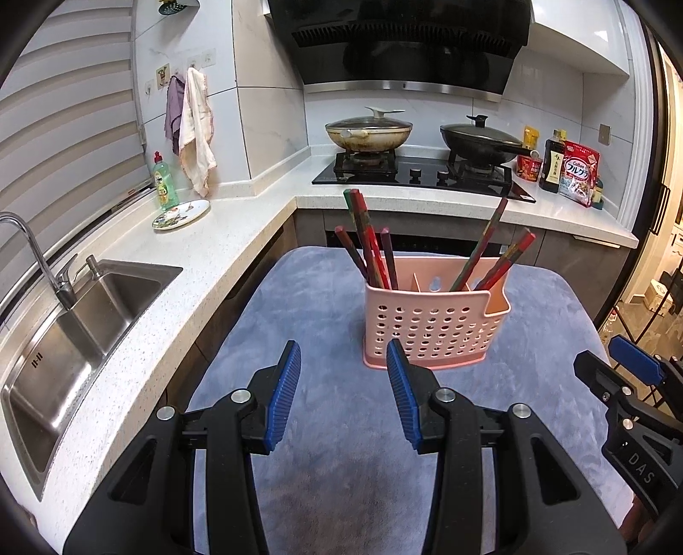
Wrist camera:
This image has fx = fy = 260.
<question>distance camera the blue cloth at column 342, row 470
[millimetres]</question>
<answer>Roughly 238 mm.</answer>
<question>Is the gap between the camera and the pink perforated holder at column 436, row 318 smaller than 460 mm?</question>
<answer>Yes.</answer>
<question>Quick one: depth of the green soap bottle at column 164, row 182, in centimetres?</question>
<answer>Roughly 74 cm.</answer>
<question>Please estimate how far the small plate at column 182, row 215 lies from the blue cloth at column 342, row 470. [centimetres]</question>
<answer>Roughly 79 cm.</answer>
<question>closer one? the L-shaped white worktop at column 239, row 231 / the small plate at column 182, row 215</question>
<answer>The L-shaped white worktop.</answer>
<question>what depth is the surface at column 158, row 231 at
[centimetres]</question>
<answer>Roughly 65 cm.</answer>
